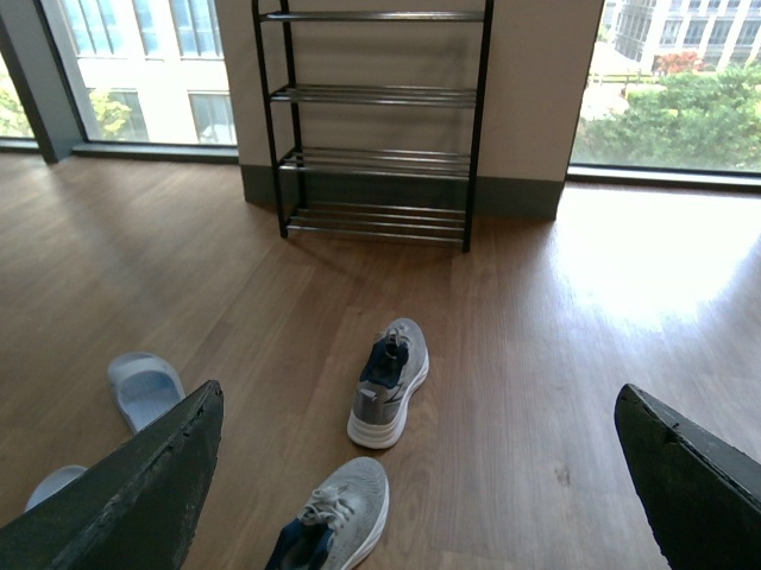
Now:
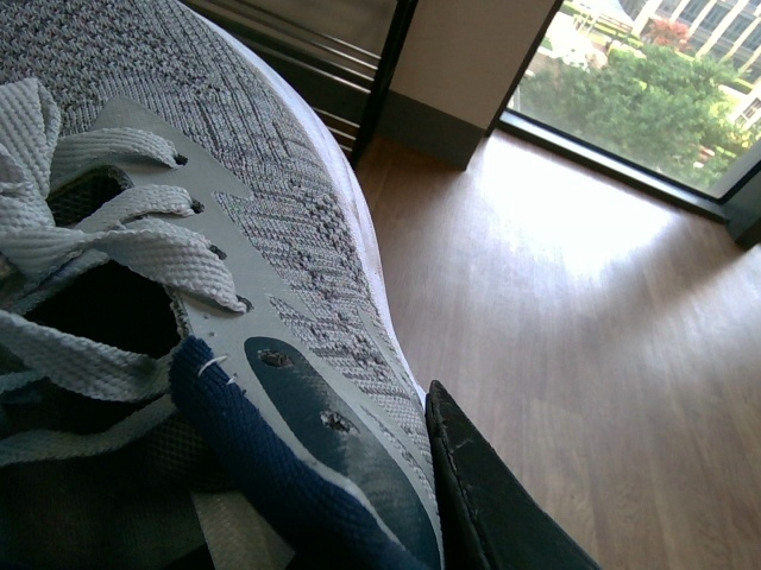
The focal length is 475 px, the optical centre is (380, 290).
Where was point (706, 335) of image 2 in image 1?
out of view
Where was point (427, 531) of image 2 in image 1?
on the gripper
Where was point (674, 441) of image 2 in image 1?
out of view
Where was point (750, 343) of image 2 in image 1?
out of view
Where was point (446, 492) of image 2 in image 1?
on the gripper
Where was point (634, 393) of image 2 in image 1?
out of view
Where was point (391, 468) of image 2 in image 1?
on the gripper
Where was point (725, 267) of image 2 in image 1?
out of view
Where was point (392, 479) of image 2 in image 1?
on the gripper
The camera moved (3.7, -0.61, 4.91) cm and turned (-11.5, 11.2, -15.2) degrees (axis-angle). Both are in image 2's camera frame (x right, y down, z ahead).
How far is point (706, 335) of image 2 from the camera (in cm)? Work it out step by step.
In image 1: out of view, so can't triangulate
Estimated depth ≈ 104.3 cm
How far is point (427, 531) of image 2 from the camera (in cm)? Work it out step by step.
In image 1: it moves with the camera, so can't triangulate
Estimated depth ≈ 6.3 cm
